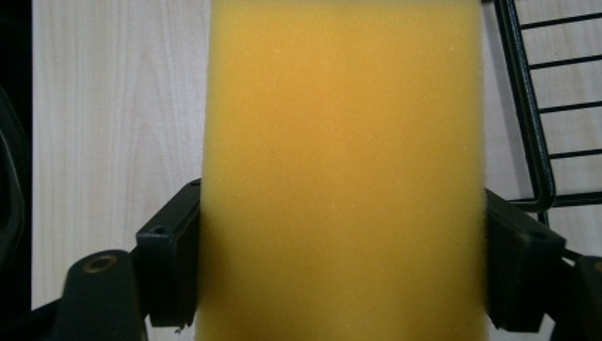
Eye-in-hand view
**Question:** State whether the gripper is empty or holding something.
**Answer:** holding something

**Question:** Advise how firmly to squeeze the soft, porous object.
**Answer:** gently, as it compresses easily

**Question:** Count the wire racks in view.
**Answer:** one

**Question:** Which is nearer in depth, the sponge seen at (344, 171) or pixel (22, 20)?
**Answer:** The sponge seen at (344, 171).

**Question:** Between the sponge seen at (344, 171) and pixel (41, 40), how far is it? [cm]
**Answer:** 21.9 cm.

